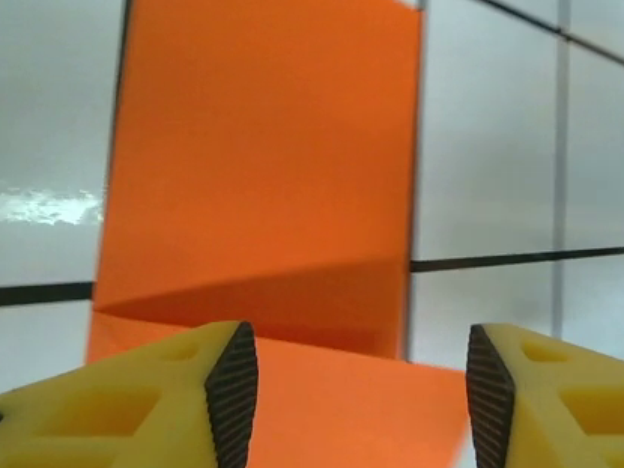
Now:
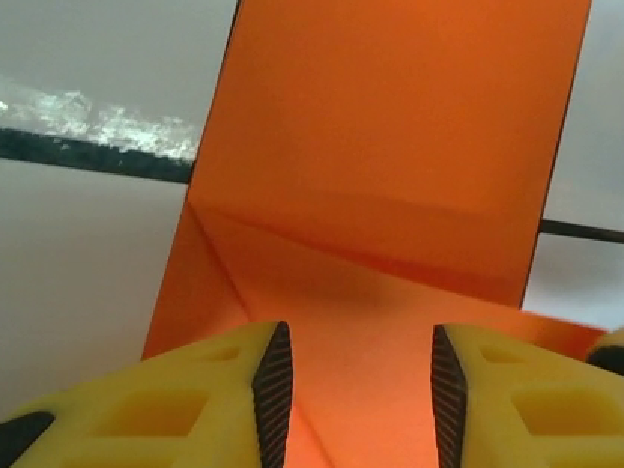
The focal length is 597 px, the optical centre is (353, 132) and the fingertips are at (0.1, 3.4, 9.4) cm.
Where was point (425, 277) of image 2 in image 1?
[309, 334]
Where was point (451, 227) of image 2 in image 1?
[325, 288]
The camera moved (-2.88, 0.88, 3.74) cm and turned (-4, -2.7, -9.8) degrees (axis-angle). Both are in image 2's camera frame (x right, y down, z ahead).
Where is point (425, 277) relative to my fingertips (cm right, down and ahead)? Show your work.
Match in image 1: (309, 334)
Lens distortion: small
Without the rotation = (309, 334) rotated by (4, 2.7, 9.8) degrees = (308, 280)
Disparity in x = 308 − 425 = -117 px
Pixels from centre = 308 − 353 = -45 px
Depth = (focal length × move right − pixels from centre × move ahead) ÷ disparity = (597 × (-2.88) − (-45) × 3.74) ÷ (-117) = (-1719.36 − (-168.3)) ÷ (-117) = -1551.06 ÷ (-117) = 13.3 cm
Right of the camera = (x − centre x) × depth ÷ focal length = (425 − 353) × 13.3 ÷ 597 = 1.6 cm
Down from the camera = (y − centre y) × depth ÷ focal length = (277 − 132) × 13.3 ÷ 597 = 3.2 cm
Offset = (right, down, depth) − fingertips = (1.6, 3.2, 13.3) − (0.1, 3.4, 9.4) = (1.5, -0.2, 3.9) cm
Is that point where the fingertips would close? no
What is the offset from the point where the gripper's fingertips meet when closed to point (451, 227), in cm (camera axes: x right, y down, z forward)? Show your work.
Match in image 1: (325, 288)
Lens distortion: small
Without the rotation = (325, 288) rotated by (4, 2.7, 9.8) degrees = (331, 240)
Disparity in x = 331 − 451 = -120 px
Pixels from centre = 331 − 353 = -22 px
Depth = (focal length × move right − pixels from centre × move ahead) ÷ disparity = (597 × (-2.88) − (-22) × 3.74) ÷ (-120) = (-1719.36 − (-82.28)) ÷ (-120) = -1637.08 ÷ (-120) = 13.6 cm
Right of the camera = (x − centre x) × depth ÷ focal length = (451 − 353) × 13.6 ÷ 597 = 2.2 cm
Down from the camera = (y − centre y) × depth ÷ focal length = (227 − 132) × 13.6 ÷ 597 = 2.2 cm
Offset = (right, down, depth) − fingertips = (2.2, 2.2, 13.6) − (0.1, 3.4, 9.4) = (2.1, -1.2, 4.2) cm
Is that point where the fingertips would close? no
